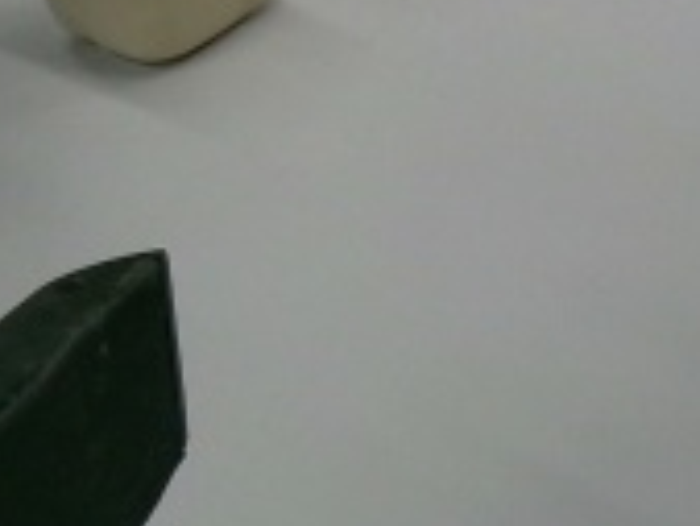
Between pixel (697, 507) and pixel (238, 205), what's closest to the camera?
pixel (697, 507)
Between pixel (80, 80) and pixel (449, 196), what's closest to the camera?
pixel (449, 196)
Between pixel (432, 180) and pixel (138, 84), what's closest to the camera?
pixel (432, 180)
